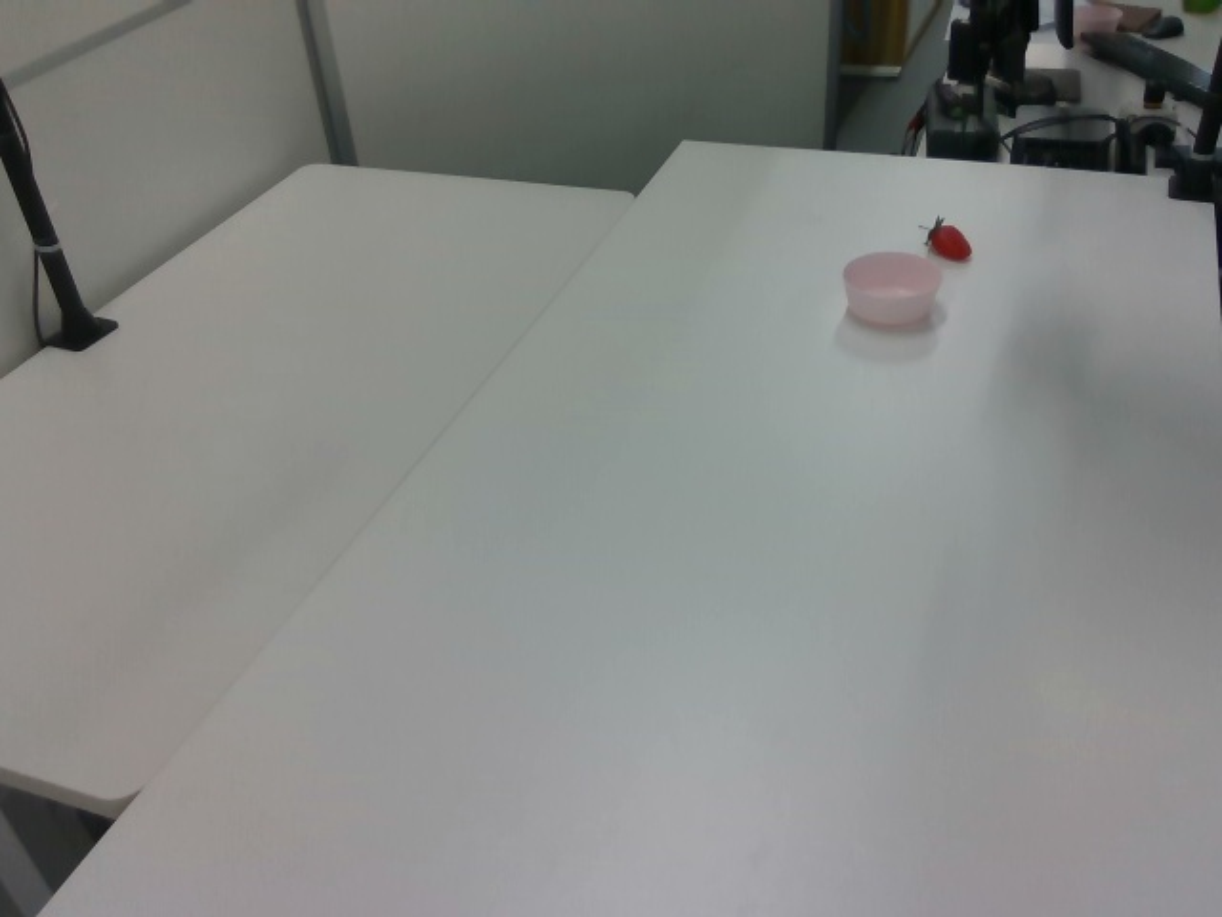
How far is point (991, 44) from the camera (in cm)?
118.3
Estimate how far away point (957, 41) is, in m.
1.167
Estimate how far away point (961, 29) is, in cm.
115.9
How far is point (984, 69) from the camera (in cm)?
119.0
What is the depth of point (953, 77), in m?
1.189
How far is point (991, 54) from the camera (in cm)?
118.2
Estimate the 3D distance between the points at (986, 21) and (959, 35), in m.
0.032
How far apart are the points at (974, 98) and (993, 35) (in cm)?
6.3
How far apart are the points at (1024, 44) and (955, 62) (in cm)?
12.4
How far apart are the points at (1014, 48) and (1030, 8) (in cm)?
4.2
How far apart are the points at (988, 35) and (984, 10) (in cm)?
2.7
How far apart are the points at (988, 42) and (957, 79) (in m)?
0.051
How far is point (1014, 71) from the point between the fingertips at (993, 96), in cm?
4.5
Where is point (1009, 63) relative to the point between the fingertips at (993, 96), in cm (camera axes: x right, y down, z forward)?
2.2, -4.0, 1.5
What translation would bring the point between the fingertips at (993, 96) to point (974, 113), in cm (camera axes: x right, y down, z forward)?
-2.9, 2.7, -2.8
